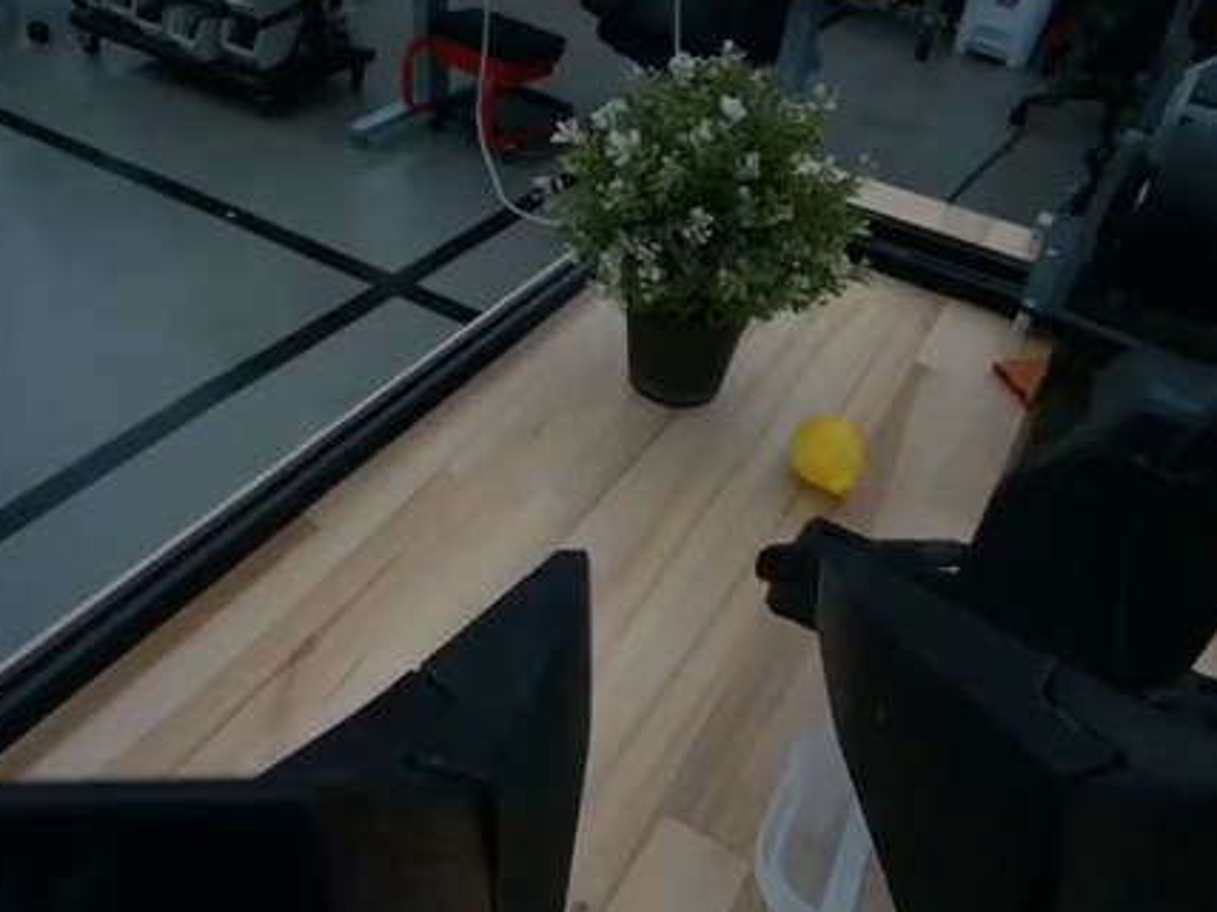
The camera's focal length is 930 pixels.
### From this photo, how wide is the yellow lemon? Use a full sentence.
The breadth of the yellow lemon is about 4.3 centimeters.

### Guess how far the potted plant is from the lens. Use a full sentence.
Along the camera's viewing axis, the potted plant is 50.5 centimeters out.

